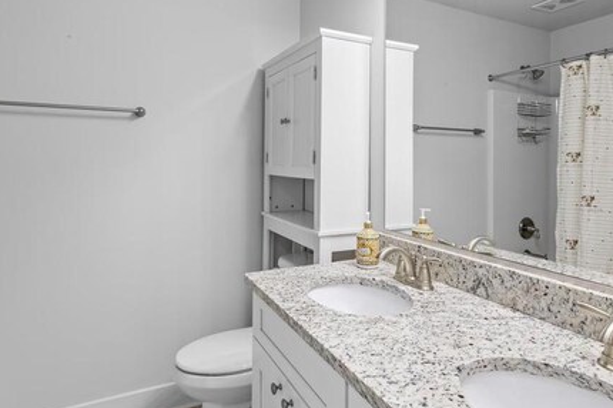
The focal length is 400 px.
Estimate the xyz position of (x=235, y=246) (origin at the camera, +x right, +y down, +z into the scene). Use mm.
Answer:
(-390, 224, 2217)

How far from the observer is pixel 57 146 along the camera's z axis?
5.92 feet

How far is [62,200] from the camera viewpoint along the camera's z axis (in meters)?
1.83

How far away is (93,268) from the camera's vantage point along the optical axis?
1.92 meters

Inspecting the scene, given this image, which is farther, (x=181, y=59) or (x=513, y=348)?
(x=181, y=59)

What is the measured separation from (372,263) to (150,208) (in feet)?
3.81

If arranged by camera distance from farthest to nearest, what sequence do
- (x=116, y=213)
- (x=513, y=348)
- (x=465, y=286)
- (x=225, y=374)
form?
(x=116, y=213) → (x=225, y=374) → (x=465, y=286) → (x=513, y=348)

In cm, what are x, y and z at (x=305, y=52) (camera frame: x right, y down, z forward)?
(0, -68, 172)

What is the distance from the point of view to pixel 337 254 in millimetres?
1735

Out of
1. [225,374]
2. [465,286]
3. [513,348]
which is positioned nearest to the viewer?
[513,348]

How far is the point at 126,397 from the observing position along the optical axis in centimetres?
201

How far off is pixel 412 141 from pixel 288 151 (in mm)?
651

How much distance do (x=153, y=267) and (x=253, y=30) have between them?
138cm

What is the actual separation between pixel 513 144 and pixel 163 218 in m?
1.63

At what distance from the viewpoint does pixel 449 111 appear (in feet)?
4.29

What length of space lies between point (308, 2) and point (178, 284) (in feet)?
5.56

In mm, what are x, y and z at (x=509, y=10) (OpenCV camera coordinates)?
(584, -557, 1095)

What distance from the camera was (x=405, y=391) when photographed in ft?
2.28

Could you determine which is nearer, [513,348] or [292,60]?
[513,348]

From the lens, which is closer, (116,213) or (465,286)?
(465,286)

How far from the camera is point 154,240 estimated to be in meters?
2.03

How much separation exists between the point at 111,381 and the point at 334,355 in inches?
64.0

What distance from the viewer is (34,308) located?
183 centimetres
